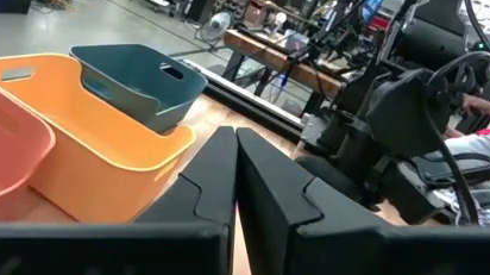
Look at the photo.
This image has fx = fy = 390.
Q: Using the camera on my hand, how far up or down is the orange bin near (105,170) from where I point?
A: 11.4 cm down
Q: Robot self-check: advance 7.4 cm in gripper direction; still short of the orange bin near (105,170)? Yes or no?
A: yes
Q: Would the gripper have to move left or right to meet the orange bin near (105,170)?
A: left
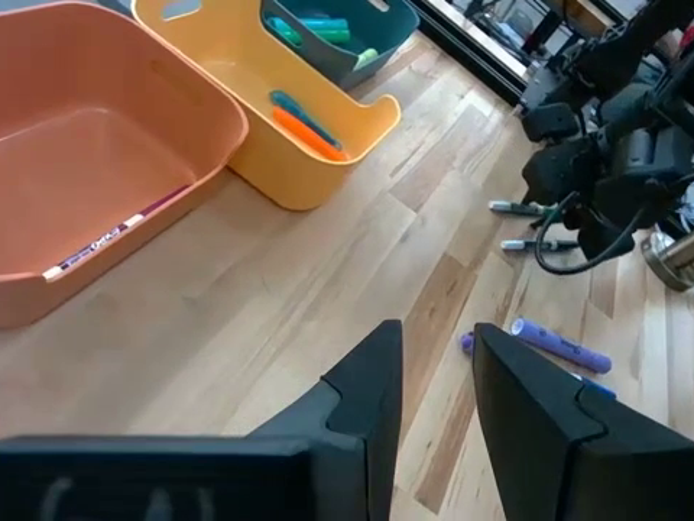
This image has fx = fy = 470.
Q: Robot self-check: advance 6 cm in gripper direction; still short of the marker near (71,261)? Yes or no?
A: yes
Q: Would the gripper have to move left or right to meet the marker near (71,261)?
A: left
